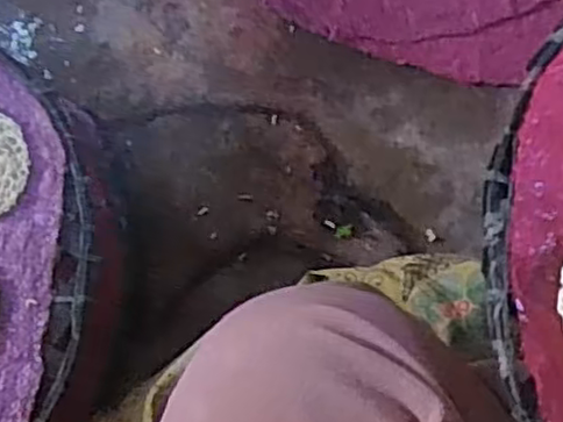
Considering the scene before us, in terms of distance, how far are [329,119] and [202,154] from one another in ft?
0.322

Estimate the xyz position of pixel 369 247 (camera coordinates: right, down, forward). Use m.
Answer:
(0.063, 0.026, 0.573)

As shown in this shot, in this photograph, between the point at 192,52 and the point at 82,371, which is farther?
the point at 192,52

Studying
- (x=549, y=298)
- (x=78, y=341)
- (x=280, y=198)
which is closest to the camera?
(x=549, y=298)

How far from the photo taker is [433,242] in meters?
0.576

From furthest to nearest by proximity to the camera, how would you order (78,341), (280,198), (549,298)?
1. (280,198)
2. (78,341)
3. (549,298)

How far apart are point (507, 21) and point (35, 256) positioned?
1.256 ft

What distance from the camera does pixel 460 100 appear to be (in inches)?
23.76

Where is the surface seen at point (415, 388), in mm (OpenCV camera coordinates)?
(61, 81, 359)

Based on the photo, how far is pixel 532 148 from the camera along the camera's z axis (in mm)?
369

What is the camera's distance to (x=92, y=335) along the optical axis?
494 mm

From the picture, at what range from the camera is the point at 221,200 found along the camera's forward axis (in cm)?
57.3

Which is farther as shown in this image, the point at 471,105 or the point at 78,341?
the point at 471,105

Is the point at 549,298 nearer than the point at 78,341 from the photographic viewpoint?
Yes

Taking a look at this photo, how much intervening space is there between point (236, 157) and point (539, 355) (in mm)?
295

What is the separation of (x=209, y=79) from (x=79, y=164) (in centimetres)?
13.1

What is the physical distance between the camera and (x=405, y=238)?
57.7 cm

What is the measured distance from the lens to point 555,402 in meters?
0.338

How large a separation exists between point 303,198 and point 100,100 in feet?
0.527

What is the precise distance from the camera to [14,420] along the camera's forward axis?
47.3 centimetres

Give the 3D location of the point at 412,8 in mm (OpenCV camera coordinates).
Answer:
(99, -151, 623)

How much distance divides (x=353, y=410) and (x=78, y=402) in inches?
8.30

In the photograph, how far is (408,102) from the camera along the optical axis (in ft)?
1.988
